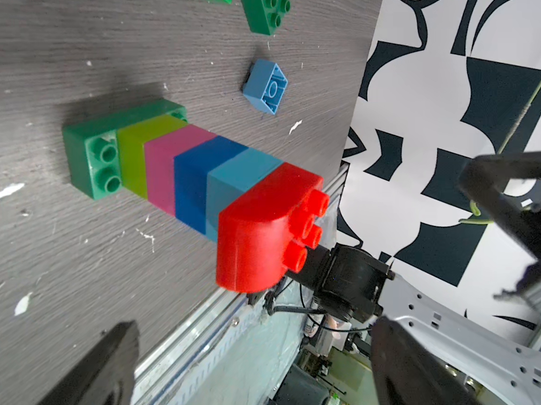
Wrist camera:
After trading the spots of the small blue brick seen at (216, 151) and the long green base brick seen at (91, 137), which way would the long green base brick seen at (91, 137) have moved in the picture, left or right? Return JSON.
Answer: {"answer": "right"}
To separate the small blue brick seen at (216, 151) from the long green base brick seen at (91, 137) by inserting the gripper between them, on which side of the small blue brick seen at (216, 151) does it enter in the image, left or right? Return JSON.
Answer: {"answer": "left"}
